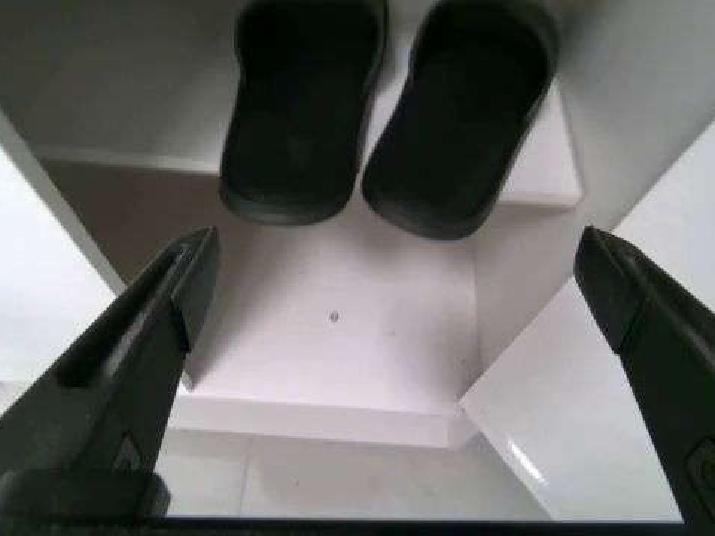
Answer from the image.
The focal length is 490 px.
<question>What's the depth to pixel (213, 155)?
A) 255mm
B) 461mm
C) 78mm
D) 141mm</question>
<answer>A) 255mm</answer>
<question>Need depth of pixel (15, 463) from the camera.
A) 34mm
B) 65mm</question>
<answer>B) 65mm</answer>
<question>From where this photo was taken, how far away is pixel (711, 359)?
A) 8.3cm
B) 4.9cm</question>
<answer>A) 8.3cm</answer>
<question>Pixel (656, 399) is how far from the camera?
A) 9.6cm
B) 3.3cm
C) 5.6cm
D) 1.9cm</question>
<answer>A) 9.6cm</answer>
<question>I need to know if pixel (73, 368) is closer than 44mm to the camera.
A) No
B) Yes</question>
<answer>A) No</answer>
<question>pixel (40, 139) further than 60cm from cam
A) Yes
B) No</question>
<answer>B) No</answer>
